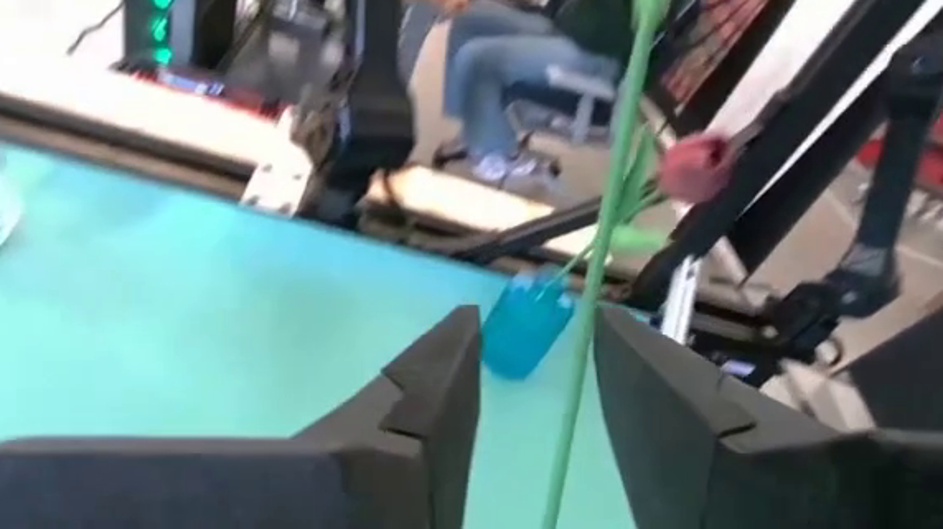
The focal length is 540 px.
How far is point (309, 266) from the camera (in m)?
0.49
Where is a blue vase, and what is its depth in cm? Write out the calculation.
Location: (525, 325)
Opposite edges: (492, 371), (560, 269)
Size in pixels = √((560 - 492)² + (371 - 269)²) = 123 px
Physical size ≈ 11.3 cm
Depth = focal length · physical size / size in pixels = 540 · 11.3 / 123 = 49.6 cm
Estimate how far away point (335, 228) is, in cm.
52.7
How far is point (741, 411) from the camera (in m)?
0.07
